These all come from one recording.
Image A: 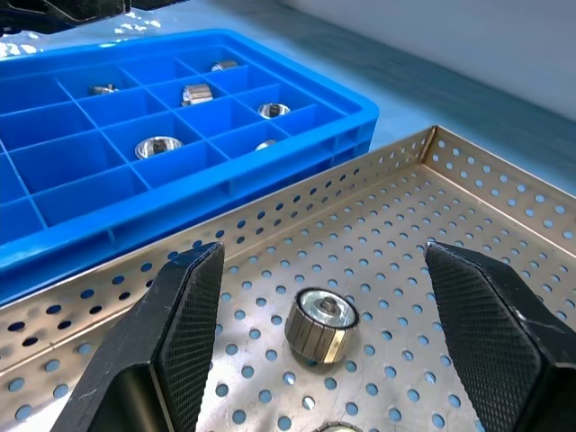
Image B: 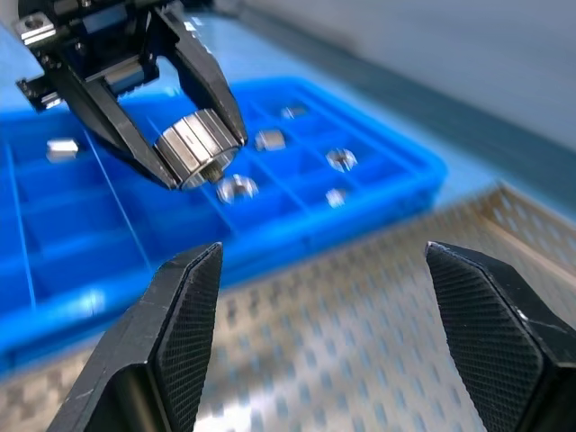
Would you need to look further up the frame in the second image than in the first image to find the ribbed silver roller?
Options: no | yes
yes
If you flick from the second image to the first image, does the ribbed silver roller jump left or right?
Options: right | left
right
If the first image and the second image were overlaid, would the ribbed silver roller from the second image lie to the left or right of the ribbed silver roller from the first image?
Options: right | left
left
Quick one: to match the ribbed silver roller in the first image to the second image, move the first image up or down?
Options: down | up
up
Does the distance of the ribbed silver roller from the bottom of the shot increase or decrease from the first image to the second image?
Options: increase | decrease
increase
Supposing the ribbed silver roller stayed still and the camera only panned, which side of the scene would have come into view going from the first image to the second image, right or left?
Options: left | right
right
